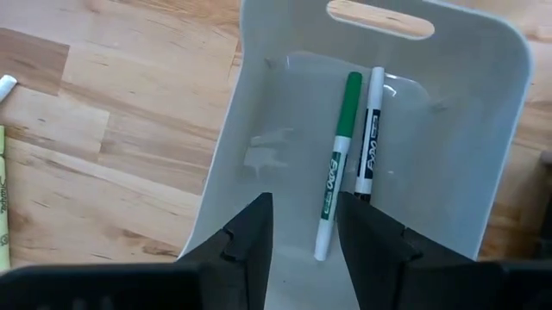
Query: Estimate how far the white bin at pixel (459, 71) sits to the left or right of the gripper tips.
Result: Right 0.096 metres
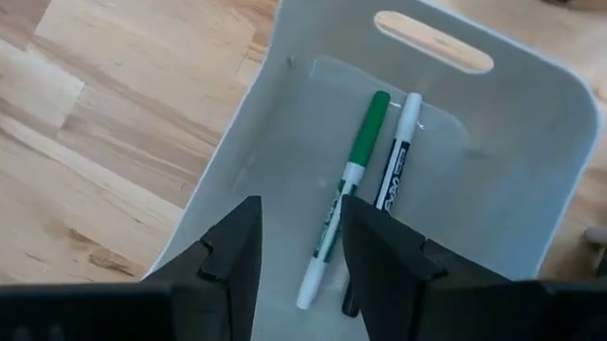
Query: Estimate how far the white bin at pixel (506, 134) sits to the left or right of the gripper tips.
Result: Right 0.117 metres
